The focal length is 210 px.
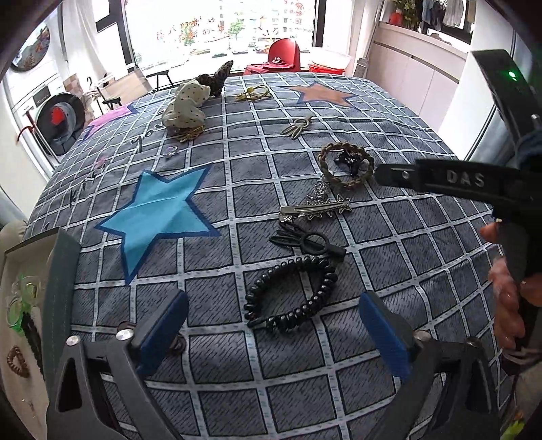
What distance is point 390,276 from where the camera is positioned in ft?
0.444

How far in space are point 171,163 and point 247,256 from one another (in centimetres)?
14.3

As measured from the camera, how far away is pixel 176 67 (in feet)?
4.377

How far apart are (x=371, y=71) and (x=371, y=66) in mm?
56

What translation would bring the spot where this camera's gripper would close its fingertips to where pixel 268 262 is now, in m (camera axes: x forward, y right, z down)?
(0.012, -0.003, -0.014)

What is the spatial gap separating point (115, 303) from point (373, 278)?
19.6cm

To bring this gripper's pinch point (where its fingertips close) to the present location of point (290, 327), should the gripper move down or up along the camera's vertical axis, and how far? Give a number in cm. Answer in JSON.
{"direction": "down", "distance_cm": 2.2}

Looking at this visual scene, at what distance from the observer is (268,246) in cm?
14.9

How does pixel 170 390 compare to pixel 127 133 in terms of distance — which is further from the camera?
pixel 127 133

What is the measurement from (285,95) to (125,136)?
278mm

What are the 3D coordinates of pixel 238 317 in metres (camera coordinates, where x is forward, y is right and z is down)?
(0.122, -0.022, 0.054)

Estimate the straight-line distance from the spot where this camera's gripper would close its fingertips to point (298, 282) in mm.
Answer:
18

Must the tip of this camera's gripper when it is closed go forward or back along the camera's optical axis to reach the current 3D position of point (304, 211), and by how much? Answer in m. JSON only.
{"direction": "forward", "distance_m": 0.029}

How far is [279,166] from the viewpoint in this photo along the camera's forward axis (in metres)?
0.195

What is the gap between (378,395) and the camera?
0.297 ft

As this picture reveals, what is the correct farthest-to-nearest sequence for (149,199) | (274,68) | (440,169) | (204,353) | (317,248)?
(274,68)
(149,199)
(317,248)
(204,353)
(440,169)

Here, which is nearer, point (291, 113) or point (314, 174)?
point (314, 174)

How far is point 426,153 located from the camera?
0.226m

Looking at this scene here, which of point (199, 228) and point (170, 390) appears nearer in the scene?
point (170, 390)

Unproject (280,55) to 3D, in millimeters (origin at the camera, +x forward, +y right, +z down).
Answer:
(1225, 57, -1405)

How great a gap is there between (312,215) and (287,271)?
0.166 ft

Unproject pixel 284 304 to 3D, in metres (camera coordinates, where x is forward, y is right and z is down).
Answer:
(0.127, 0.007, 0.046)

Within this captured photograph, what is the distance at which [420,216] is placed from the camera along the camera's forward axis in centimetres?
16.6

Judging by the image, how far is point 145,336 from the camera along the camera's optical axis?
2.56 inches

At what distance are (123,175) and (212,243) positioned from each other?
0.163 m

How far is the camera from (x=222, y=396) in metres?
0.094

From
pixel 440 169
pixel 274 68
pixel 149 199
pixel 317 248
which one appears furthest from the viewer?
pixel 274 68
